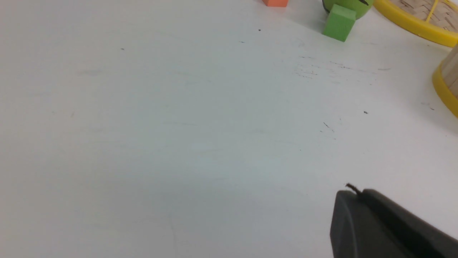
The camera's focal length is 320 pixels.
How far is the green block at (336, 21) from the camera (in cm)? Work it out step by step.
Physical size ≈ 3.6 cm
Opposite edges: (327, 18), (352, 27)
Size in the image = √((352 - 327)² + (27 - 18)²) = 27 px
Distance = focal length × physical size / size in the image = 320 × 3.6 / 27 = 42.7 cm
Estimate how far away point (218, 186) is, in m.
0.246
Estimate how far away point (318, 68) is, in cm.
40.2
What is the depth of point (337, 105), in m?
0.356
